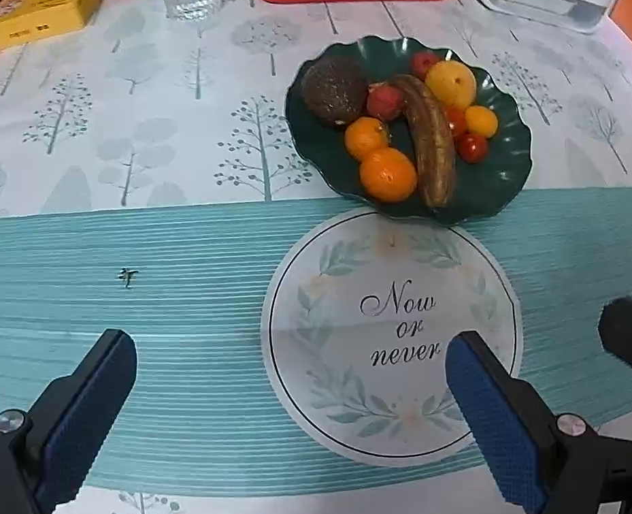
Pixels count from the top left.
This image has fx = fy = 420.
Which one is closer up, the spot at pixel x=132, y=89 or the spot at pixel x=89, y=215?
the spot at pixel x=89, y=215
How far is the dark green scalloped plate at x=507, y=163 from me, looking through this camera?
approx. 362 millimetres
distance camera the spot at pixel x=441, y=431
approx. 273 millimetres
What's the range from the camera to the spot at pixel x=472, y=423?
approx. 100 millimetres
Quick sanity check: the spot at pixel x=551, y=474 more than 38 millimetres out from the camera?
yes
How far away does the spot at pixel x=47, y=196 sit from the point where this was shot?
approx. 337 millimetres
